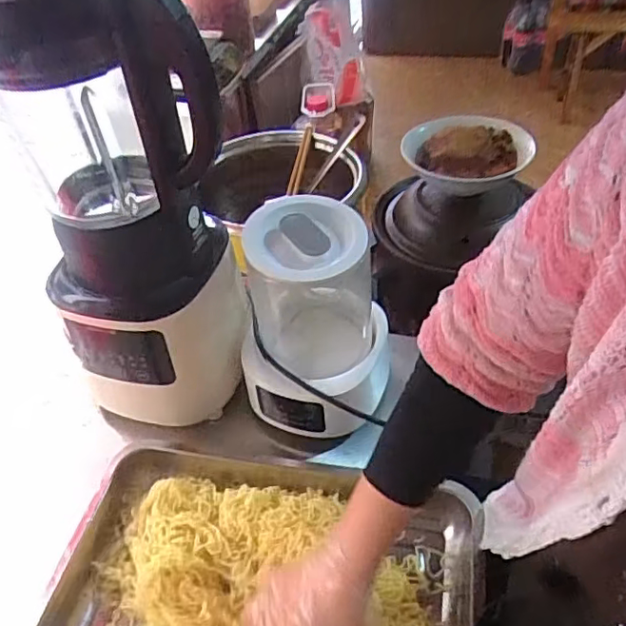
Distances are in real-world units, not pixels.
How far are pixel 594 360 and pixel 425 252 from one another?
513 millimetres

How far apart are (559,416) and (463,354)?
108 millimetres

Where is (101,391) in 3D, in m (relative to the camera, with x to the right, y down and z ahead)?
(-0.246, 0.091, 0.683)

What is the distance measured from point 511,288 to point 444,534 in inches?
12.83

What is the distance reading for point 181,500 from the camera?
0.614 m

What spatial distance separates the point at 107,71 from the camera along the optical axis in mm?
459

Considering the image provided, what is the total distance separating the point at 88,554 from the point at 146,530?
6.3cm

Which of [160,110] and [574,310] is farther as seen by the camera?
[160,110]

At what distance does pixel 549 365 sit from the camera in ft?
1.286

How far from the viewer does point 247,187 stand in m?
1.059

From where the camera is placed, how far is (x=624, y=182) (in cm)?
26.4

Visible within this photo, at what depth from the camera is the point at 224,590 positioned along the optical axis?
577 millimetres

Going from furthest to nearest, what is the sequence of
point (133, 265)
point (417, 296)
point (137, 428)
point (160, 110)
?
point (417, 296), point (137, 428), point (133, 265), point (160, 110)

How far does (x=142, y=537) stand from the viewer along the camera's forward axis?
0.590m

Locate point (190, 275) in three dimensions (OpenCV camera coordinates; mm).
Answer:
(-126, -39, 607)

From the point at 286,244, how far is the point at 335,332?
5.99 inches

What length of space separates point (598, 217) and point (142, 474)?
53.1 centimetres

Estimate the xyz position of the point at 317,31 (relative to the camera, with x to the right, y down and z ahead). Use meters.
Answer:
(0.017, -1.104, 2.310)

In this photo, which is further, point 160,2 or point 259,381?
point 259,381

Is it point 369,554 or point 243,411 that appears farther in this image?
point 243,411

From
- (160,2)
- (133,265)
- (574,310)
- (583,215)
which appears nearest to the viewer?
(583,215)

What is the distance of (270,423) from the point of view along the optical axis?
699mm

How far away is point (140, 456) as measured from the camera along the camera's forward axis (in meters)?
0.644
